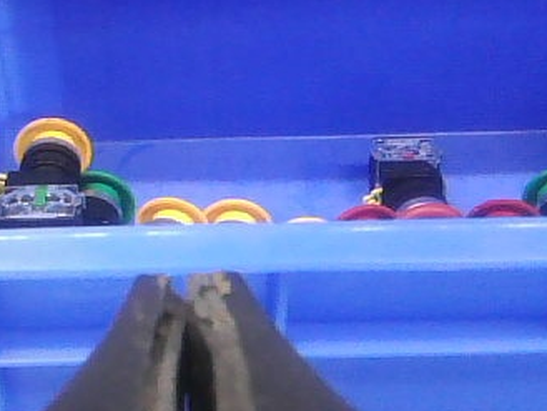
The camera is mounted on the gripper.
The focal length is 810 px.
[INFO] the point at (x=311, y=87) distance to camera (centimeters): 49.3
[INFO] proximity winner the point at (x=497, y=393) vs the point at (x=102, y=378): point at (x=102, y=378)
[INFO] depth reading for the point at (x=403, y=80) (centimeters): 49.9
[INFO] nearer to lens (the point at (x=335, y=125) / the point at (x=27, y=263)): point at (x=27, y=263)
[INFO] the point at (x=197, y=308) depth value (centimeters): 11.0
[INFO] direct distance the point at (x=197, y=308)–the point at (x=403, y=80) (centimeters): 40.9
